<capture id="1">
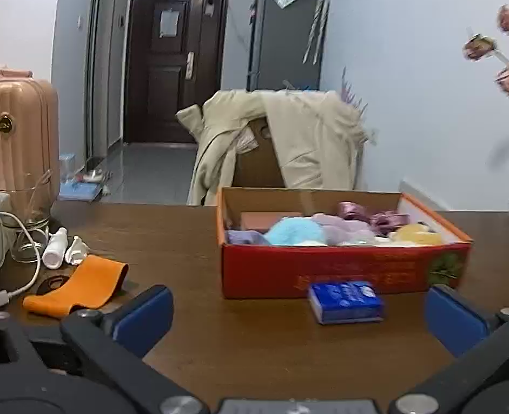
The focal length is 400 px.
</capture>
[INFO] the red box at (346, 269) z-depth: 47 centimeters
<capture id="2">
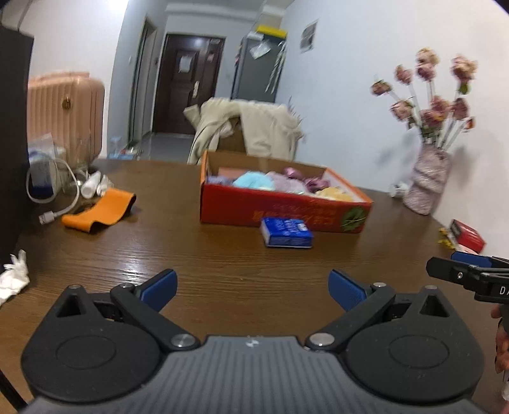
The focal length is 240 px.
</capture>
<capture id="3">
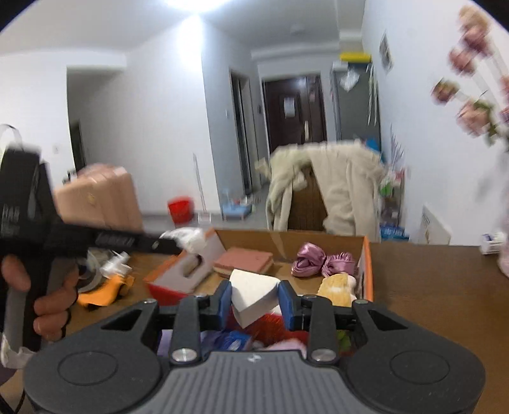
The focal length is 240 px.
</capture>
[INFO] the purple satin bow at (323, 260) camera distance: 42 centimeters
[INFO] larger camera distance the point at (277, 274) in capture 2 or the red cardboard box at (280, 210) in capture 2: The red cardboard box at (280, 210) in capture 2
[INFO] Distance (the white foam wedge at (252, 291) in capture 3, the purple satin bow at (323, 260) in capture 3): 32 centimeters
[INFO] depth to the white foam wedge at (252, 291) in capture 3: 13 centimeters
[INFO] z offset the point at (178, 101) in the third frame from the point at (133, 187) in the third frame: 187 centimeters
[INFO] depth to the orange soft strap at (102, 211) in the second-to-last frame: 34 centimeters
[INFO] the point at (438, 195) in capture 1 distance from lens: 139 centimeters
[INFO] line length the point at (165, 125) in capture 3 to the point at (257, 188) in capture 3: 205 centimeters
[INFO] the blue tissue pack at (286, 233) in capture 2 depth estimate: 36 centimeters
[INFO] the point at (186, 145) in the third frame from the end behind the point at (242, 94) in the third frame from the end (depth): 356 centimeters
